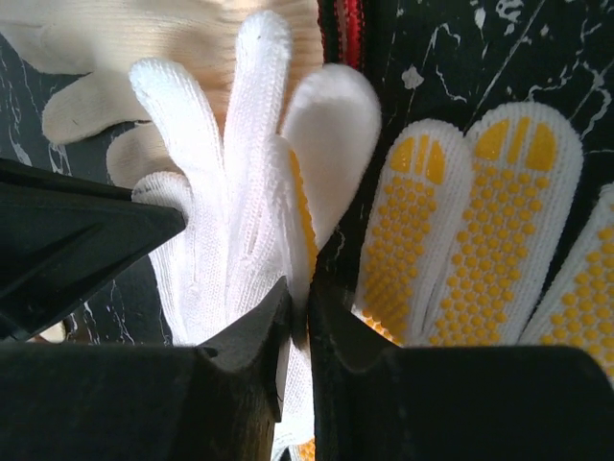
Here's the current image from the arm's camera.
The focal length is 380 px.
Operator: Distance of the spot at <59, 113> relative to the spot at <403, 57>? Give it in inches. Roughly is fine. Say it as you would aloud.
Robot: Eight inches
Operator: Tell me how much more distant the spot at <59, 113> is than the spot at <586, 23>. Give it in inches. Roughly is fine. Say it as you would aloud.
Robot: Five inches
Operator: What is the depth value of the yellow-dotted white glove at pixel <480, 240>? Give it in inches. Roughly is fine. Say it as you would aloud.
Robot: Four inches
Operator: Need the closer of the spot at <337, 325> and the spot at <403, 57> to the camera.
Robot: The spot at <337, 325>
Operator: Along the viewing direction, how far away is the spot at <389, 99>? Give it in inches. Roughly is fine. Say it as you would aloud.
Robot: Five inches
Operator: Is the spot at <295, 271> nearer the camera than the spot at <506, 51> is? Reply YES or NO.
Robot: NO
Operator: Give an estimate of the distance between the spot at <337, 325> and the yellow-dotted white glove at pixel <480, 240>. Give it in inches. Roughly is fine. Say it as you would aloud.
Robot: Two inches
